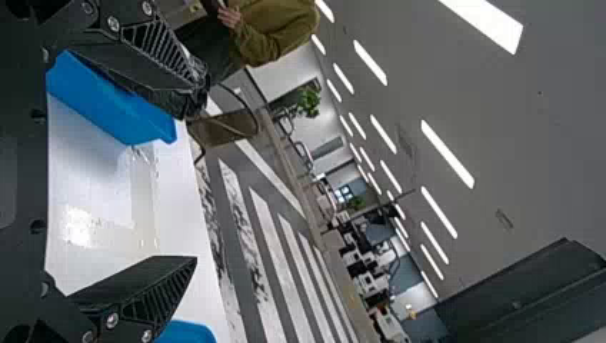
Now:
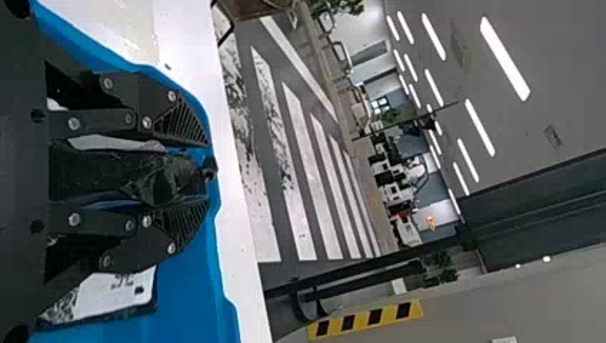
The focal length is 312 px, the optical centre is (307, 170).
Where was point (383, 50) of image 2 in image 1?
[340, 144]
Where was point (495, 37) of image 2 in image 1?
[435, 136]
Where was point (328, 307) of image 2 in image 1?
out of view
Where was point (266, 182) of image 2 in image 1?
[239, 298]
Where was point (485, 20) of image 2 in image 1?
[424, 123]
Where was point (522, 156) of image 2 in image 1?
[482, 237]
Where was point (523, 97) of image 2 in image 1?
[470, 185]
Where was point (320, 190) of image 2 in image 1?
[295, 295]
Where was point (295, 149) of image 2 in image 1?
[265, 254]
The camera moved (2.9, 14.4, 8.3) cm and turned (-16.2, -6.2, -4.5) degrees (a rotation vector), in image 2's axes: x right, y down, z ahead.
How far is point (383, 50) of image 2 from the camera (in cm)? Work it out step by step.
In image 1: (340, 144)
Lens distortion: small
With the camera's turn undone = (340, 144) rotated by (16.2, 6.2, 4.5) degrees = (384, 53)
Shift in y = 53 - 50 = 3 px, too small to triangulate
Depth by eye ~ 724.1 cm
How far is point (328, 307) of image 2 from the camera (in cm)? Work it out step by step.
In image 1: out of view, so can't triangulate
Depth by eye ~ 261.1 cm
